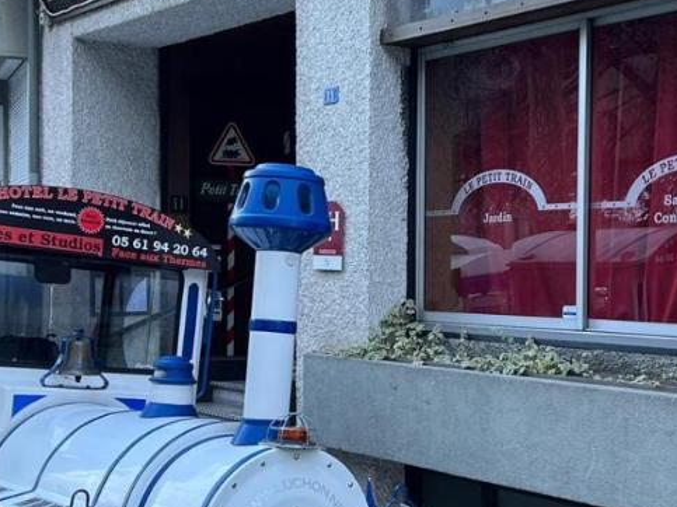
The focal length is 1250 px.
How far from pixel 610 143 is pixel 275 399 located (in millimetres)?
3180

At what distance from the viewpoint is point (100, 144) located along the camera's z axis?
1164 cm

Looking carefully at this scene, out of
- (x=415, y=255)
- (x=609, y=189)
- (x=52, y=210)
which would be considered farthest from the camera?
(x=415, y=255)

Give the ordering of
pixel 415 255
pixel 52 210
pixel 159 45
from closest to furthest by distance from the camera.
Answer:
pixel 52 210
pixel 415 255
pixel 159 45

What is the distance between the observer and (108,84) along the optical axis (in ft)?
38.6

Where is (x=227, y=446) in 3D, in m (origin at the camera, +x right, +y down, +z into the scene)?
(-0.39, 0.68, 4.39)

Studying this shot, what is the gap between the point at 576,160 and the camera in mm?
7054

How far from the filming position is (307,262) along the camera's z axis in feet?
27.6

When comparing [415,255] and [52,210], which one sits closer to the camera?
[52,210]

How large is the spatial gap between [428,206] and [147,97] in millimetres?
4759

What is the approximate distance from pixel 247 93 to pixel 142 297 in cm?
702

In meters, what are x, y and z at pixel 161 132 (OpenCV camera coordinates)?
(-1.71, -1.18, 12.24)

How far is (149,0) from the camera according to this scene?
10425 millimetres

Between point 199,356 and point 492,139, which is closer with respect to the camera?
point 199,356

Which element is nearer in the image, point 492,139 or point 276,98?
point 492,139

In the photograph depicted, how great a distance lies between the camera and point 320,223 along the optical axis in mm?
4496

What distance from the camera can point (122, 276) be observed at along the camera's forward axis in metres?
6.02

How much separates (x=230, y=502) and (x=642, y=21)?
377 cm

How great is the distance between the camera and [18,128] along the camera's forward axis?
12.8m

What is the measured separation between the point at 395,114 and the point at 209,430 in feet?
12.3

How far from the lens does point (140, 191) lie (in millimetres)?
11935

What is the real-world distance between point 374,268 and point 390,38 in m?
1.45

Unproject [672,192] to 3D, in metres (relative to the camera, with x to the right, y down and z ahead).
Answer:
(1.75, -0.32, 6.47)
